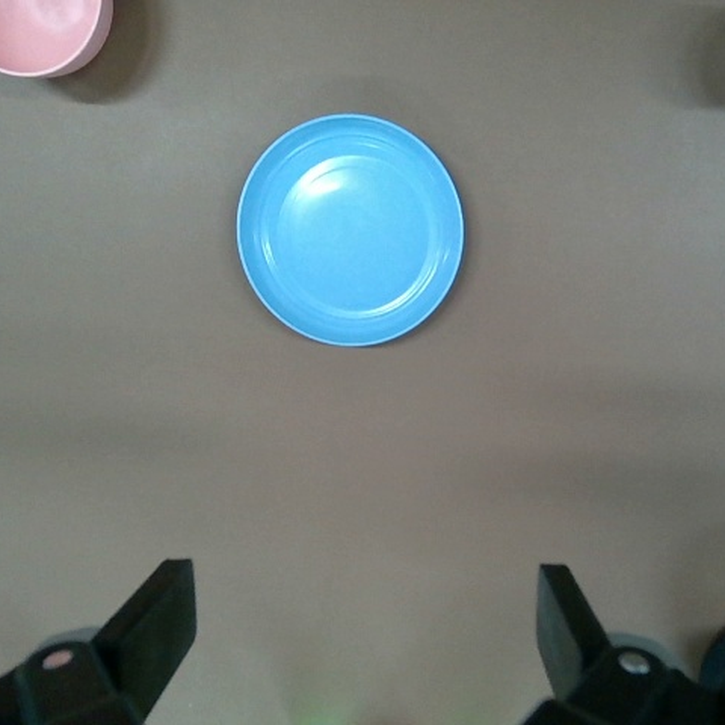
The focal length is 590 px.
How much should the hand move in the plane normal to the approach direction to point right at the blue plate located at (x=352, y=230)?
Shift 37 millimetres to the left and 138 millimetres up.
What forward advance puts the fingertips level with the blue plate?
About 382 millimetres.
